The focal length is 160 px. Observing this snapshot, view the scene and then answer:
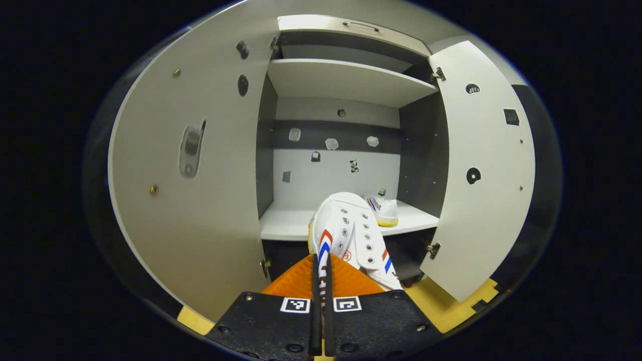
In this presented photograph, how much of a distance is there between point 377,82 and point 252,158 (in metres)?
0.416

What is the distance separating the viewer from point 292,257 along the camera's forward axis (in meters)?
0.484

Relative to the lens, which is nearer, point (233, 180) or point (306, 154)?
point (233, 180)

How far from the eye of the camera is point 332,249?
13.4 cm

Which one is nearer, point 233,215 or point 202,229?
point 202,229

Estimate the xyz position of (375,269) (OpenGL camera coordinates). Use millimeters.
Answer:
(50, -91, -120)

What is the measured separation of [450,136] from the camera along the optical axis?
0.296 meters

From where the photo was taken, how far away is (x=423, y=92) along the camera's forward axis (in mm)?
346

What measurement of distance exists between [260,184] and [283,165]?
189mm

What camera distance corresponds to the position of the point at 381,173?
1.944 ft

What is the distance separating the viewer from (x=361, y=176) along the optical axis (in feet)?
1.929

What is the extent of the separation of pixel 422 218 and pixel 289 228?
35.7 centimetres

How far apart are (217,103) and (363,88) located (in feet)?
1.470

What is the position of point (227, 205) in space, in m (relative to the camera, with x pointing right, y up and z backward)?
(-0.122, -0.034, -0.183)

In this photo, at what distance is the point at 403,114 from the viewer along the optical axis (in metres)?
0.527

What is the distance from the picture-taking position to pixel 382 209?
341 millimetres

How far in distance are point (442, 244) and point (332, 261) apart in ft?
1.283

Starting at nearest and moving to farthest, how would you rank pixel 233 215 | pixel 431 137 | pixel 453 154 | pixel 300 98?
pixel 233 215 < pixel 453 154 < pixel 431 137 < pixel 300 98

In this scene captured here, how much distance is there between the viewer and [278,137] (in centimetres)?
53.1

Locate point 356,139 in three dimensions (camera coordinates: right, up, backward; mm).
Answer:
(132, 179, -559)

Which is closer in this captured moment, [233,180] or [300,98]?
[233,180]

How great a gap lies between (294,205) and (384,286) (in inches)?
18.05

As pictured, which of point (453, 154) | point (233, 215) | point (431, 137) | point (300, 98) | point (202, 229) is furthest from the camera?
point (300, 98)
